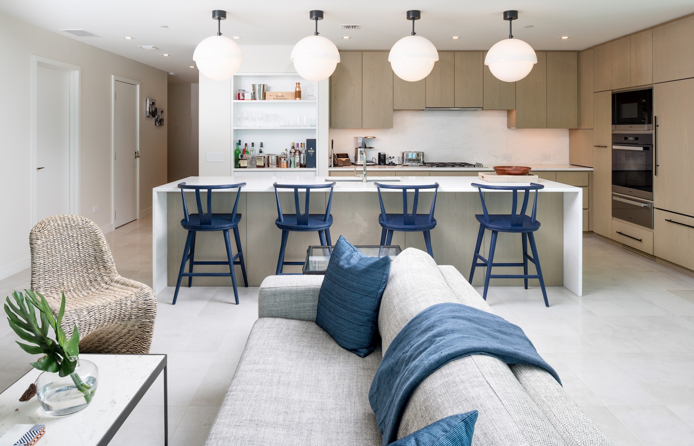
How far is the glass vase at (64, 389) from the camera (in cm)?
159.9
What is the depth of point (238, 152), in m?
6.332
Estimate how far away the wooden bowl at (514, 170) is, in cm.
427.7
